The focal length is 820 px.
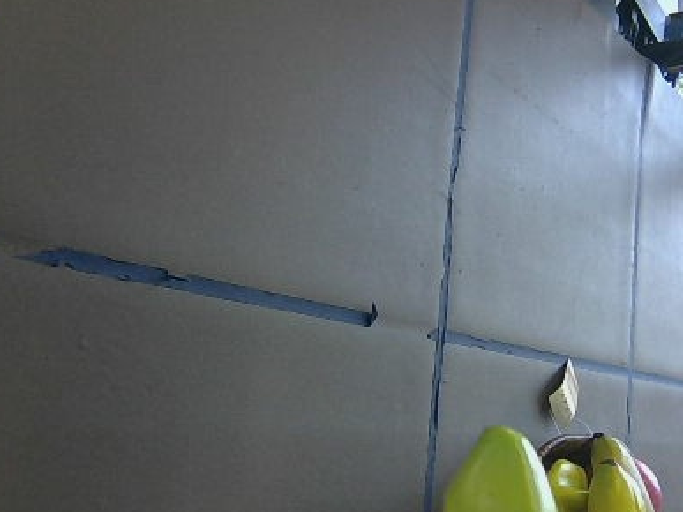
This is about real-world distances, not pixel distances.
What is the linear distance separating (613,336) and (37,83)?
70.3 centimetres

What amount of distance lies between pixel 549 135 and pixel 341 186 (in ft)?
1.078

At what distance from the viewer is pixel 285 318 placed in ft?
1.732

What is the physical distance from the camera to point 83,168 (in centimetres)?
42.7

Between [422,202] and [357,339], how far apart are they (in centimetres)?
13.2

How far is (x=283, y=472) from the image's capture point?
52.0 centimetres

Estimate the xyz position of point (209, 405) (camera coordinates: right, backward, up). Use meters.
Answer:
(-0.076, -0.480, -0.086)

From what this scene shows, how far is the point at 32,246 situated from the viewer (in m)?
0.404

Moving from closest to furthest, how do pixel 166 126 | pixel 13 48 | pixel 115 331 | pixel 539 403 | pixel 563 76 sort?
1. pixel 13 48
2. pixel 115 331
3. pixel 166 126
4. pixel 539 403
5. pixel 563 76

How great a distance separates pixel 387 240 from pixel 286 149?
11.8 centimetres

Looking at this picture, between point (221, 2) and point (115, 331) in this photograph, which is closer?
point (115, 331)

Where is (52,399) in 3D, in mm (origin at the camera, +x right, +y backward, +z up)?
(-140, -408, -70)

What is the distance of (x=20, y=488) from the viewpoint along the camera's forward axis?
39.4cm

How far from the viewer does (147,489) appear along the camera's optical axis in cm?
44.5

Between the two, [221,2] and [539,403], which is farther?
[539,403]

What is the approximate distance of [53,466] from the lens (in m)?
0.407

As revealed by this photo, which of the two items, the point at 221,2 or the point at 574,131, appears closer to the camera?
the point at 221,2

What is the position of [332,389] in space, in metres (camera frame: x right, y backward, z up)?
(-0.006, -0.559, -0.091)

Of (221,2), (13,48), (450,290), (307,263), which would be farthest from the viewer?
(450,290)

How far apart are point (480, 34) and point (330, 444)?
38.7 cm

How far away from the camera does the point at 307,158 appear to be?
550 mm

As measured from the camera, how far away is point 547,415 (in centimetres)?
79.0

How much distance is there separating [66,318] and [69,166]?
2.98 inches
